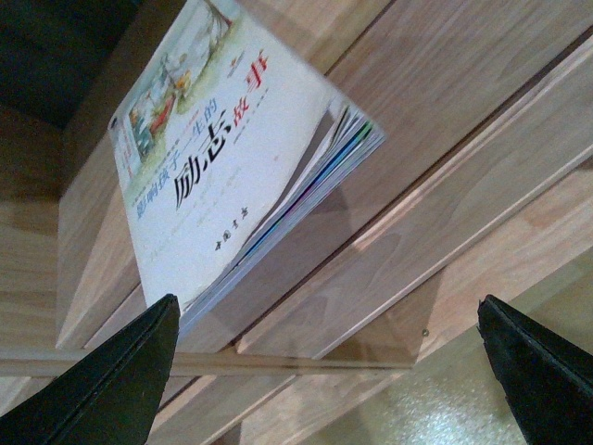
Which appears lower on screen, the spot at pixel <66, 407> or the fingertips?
The spot at pixel <66, 407>
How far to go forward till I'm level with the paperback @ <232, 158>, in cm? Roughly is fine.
9cm
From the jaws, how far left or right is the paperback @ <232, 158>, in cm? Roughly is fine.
Left: 4cm
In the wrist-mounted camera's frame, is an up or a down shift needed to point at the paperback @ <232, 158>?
Up
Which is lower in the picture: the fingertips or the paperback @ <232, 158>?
The fingertips
